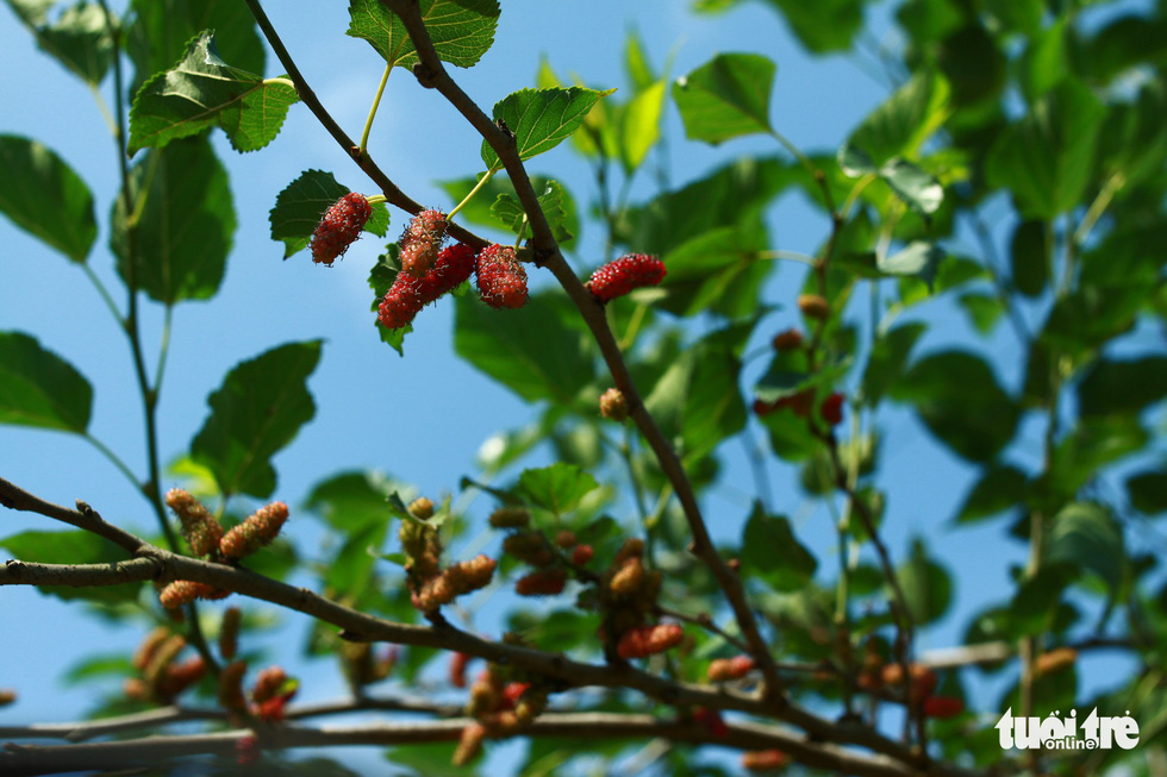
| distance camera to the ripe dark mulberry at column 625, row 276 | 13.4in. |
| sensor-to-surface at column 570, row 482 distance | 17.3in. |
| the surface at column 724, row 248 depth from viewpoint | 19.2in. |
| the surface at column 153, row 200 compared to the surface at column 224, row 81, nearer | The surface at column 224, row 81. |
